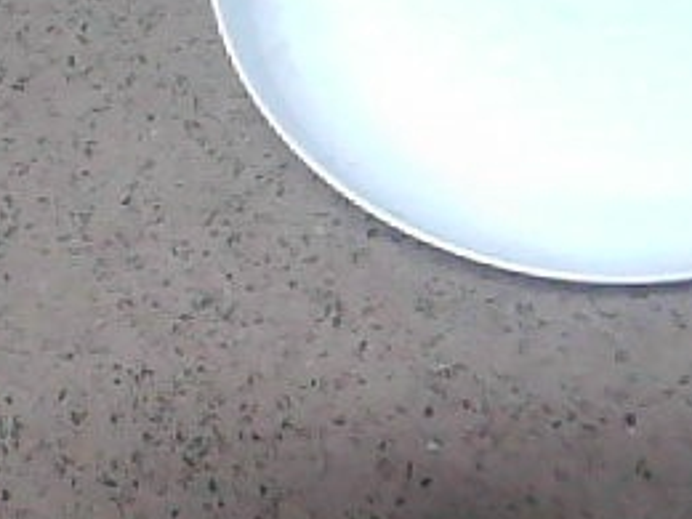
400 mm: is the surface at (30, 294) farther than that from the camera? No.
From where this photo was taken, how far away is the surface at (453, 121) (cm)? I'd say 29.8 cm.
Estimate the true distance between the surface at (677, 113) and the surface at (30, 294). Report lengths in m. Approximately 0.150 m.
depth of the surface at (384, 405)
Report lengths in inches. The camera is 10.7 in from the surface at (384, 405).
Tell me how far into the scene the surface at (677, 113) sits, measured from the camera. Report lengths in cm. The camera is 29.4 cm from the surface at (677, 113).
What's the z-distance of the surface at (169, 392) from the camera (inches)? The camera is 11.0 in from the surface at (169, 392).
